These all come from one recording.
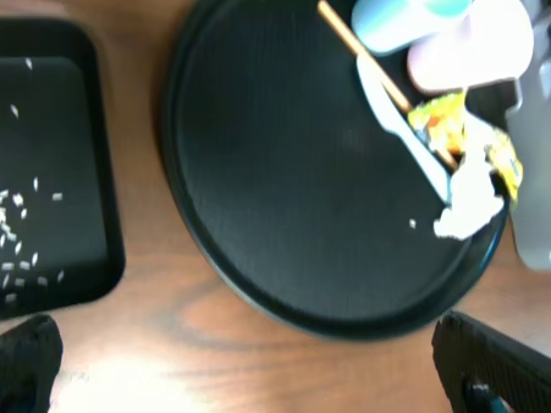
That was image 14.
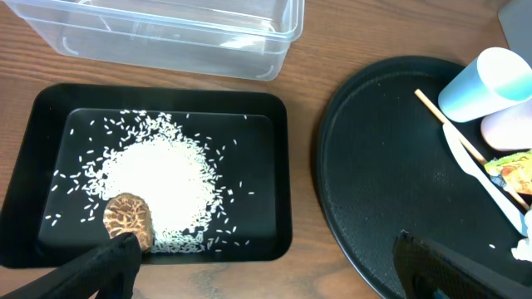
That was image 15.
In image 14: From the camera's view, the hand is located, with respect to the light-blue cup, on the left.
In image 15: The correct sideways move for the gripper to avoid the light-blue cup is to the left.
